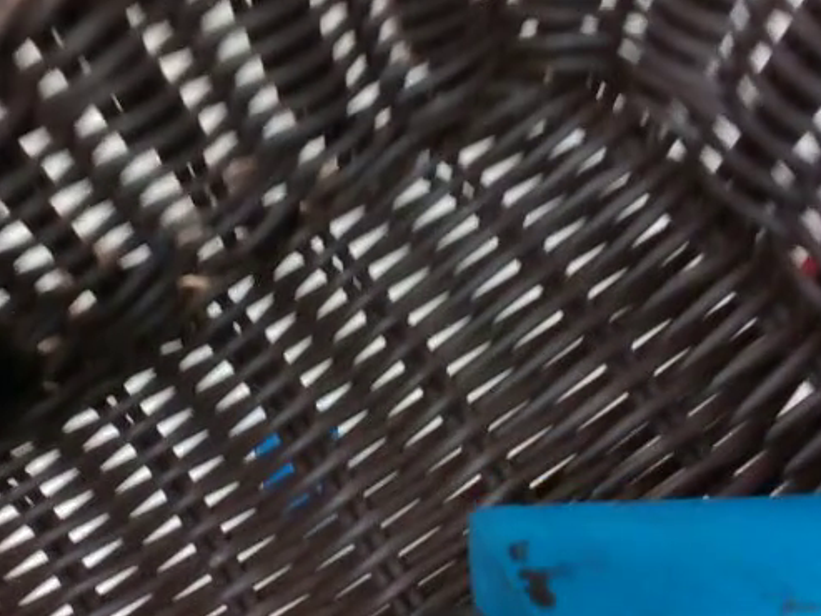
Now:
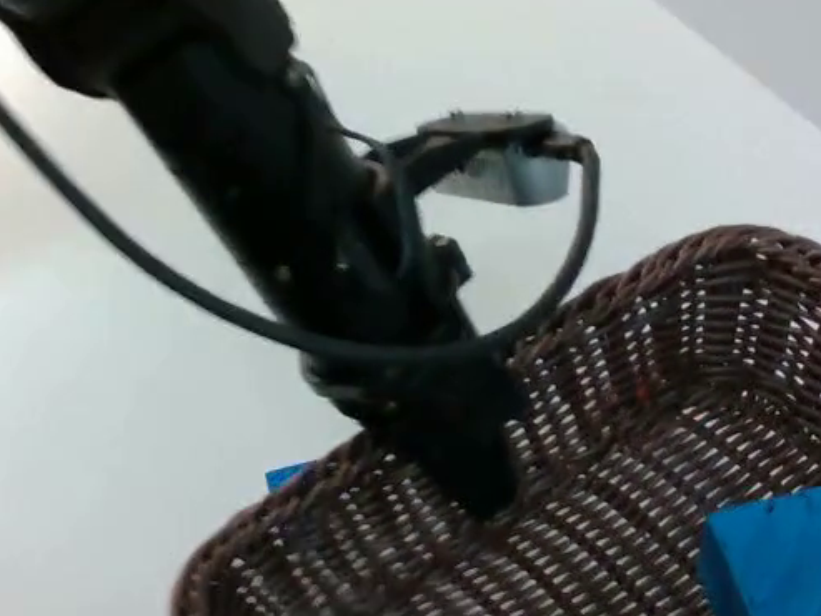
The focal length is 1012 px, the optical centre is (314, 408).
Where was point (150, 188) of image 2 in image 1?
out of view
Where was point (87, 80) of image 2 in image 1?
moved
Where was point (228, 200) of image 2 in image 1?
moved
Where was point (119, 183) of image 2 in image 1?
out of view
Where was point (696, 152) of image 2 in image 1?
out of view
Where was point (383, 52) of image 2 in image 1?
out of view
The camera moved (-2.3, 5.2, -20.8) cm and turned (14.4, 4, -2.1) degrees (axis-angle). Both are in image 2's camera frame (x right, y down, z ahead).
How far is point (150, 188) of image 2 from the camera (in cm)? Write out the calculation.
Same point in image 1: out of view, so can't triangulate
Depth ≈ 65.6 cm
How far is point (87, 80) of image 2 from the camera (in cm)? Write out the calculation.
Same point in image 1: it moved, so can't triangulate
Depth ≈ 28.5 cm
